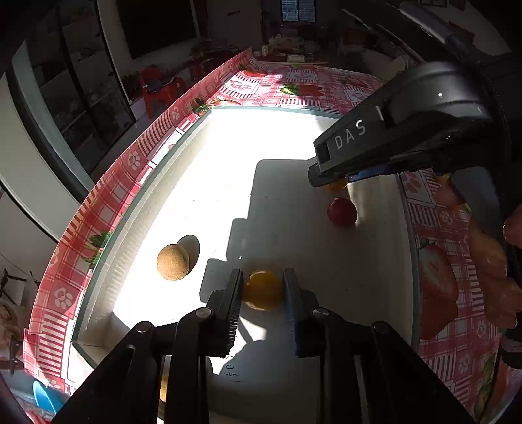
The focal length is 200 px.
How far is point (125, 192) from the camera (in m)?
0.163
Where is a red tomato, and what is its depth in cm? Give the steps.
Pixel: (341, 211)
Opposite edges: (341, 197), (341, 226)
Span in pixels = 226 - 197 = 29 px
True span ≈ 2.1 cm
Distance = focal length * true span / span in pixels = 200 * 2.1 / 29 = 14.5 cm
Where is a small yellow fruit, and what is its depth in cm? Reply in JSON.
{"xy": [263, 289], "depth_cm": 10.8}
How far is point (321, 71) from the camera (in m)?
0.424
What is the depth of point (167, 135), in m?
0.211
